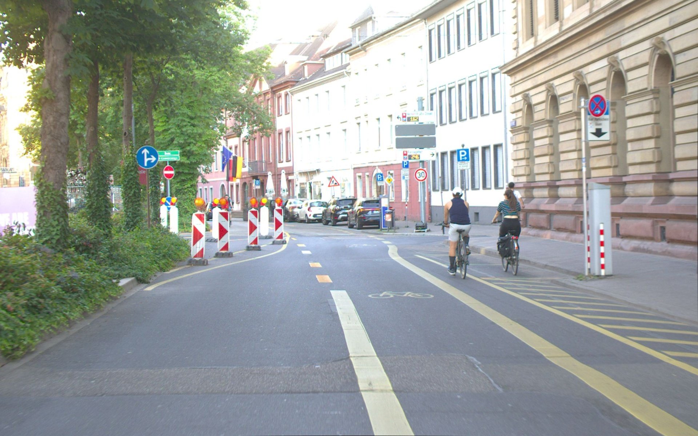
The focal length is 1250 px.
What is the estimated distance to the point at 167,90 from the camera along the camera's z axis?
3531 cm

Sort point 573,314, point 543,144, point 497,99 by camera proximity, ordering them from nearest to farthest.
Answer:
point 573,314, point 543,144, point 497,99

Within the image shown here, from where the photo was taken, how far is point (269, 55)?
2219 inches

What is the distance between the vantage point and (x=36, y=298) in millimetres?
12987

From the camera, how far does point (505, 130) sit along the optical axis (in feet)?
188

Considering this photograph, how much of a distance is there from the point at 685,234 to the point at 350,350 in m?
14.8

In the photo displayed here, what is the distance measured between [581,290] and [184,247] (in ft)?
37.8

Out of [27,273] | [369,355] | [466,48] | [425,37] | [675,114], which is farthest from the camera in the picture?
[425,37]

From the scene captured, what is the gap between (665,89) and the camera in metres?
26.8

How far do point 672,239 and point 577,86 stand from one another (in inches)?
361

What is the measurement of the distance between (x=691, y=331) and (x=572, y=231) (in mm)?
21209

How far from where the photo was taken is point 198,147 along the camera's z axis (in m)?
56.2

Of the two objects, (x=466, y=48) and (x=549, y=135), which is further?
(x=466, y=48)

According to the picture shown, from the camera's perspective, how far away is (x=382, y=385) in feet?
32.4

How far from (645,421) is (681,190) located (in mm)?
19105

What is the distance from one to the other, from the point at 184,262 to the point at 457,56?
39.8m

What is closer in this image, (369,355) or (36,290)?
(369,355)

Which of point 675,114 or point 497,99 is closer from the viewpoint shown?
point 675,114

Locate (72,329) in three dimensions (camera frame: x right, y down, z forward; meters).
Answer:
(-3.04, 1.28, 13.85)

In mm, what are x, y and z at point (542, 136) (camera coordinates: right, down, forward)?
(6366, -2502, 40540)

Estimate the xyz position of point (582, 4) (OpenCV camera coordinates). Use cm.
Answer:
(648, -571, 3424)

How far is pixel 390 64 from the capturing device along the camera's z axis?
78.1 metres

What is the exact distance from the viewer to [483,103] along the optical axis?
6082cm
